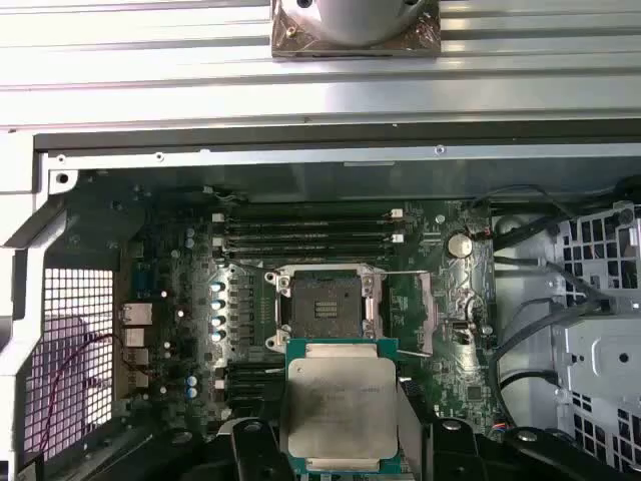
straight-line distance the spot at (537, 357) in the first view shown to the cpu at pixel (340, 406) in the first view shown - 26 centimeters
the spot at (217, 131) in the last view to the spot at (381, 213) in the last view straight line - 18 centimeters
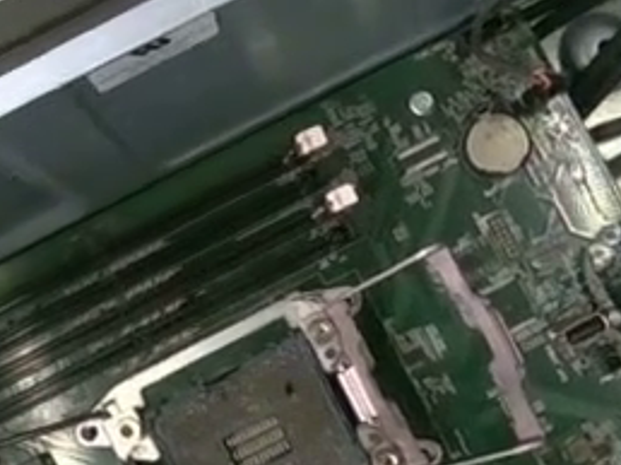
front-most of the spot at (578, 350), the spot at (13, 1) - the spot at (13, 1)
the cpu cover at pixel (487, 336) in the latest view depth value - 31 centimeters
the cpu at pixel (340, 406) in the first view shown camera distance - 16 centimeters
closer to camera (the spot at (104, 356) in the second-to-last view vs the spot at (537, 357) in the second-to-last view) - the spot at (104, 356) in the second-to-last view
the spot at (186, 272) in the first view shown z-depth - 34 centimeters
